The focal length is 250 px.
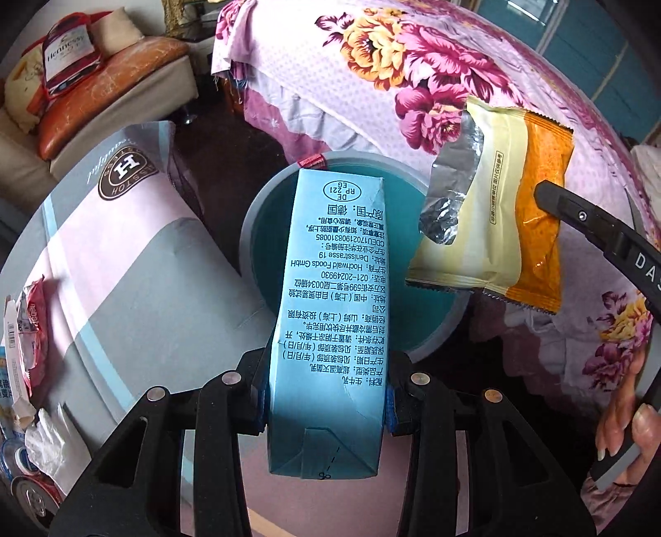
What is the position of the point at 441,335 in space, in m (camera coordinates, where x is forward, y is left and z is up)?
(0.206, -0.106, -0.060)

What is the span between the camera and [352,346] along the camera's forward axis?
8.1 centimetres

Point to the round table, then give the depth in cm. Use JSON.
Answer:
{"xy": [136, 264], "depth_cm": 15.4}

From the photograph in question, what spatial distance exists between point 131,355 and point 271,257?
18.0 centimetres

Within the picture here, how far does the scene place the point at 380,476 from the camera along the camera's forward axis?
0.119 m

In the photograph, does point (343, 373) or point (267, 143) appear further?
point (267, 143)

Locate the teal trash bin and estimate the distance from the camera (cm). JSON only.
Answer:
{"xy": [264, 256], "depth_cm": 25.7}

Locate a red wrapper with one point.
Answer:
[32, 322]

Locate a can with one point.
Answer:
(32, 499)

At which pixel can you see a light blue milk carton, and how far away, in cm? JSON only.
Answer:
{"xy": [330, 313], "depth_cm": 8.3}

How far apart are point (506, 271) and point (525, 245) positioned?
2.1 centimetres

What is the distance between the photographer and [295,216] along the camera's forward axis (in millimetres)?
93

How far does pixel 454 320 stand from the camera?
0.211 meters

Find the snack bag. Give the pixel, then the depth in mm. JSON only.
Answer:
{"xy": [495, 231], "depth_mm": 111}

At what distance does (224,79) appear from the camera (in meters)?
0.493

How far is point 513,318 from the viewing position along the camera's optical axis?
13.93 inches

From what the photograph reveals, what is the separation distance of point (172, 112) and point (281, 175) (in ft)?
2.878

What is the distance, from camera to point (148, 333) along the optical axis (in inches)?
5.47

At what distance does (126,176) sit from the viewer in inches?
7.10

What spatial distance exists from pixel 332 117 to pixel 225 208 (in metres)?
0.501

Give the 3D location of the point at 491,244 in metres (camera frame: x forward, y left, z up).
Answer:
(0.111, -0.088, 0.013)

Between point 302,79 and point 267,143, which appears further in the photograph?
point 267,143

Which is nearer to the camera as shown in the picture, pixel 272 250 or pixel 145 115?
pixel 272 250
